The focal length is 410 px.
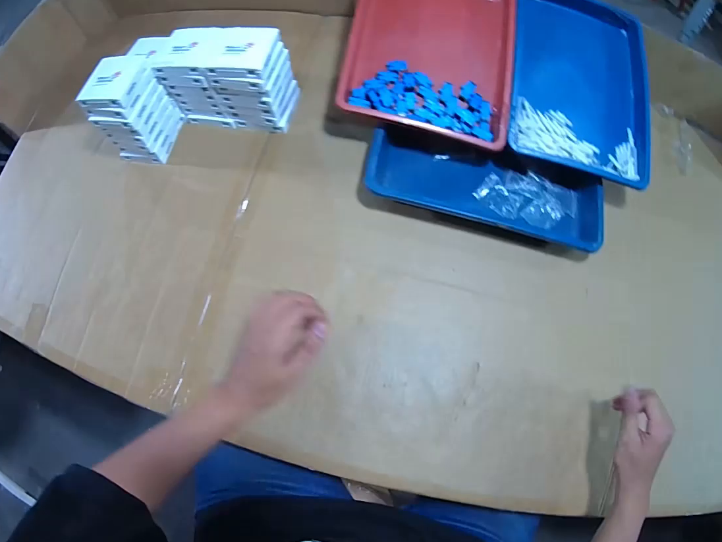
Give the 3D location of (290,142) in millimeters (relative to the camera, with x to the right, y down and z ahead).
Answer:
(-104, -197, 594)

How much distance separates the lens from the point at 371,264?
54.2 cm

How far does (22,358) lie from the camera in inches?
46.16

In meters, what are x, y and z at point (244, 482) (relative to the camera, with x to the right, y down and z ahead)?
(-0.146, 0.281, 0.470)

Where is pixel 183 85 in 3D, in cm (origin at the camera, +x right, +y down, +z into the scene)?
(-25.4, -27.6, 51.3)

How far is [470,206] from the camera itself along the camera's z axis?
550 millimetres

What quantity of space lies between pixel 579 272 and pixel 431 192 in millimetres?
251

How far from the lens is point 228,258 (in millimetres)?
543

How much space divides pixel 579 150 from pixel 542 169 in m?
0.070

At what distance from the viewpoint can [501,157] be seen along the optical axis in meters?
0.586

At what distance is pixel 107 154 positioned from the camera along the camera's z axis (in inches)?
23.12

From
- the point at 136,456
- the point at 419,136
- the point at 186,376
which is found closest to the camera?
the point at 136,456

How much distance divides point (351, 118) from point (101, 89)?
0.383 metres

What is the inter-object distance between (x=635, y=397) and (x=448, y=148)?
16.75 inches

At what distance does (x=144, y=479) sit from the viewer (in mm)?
330

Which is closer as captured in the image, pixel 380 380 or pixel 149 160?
pixel 380 380

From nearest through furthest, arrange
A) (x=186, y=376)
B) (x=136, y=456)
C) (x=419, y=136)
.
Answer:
(x=136, y=456)
(x=186, y=376)
(x=419, y=136)

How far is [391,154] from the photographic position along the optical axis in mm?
573

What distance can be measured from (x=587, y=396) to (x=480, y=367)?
0.563 feet

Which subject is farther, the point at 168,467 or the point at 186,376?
the point at 186,376

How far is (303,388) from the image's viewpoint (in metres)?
0.483

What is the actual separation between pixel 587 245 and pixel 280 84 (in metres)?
0.491
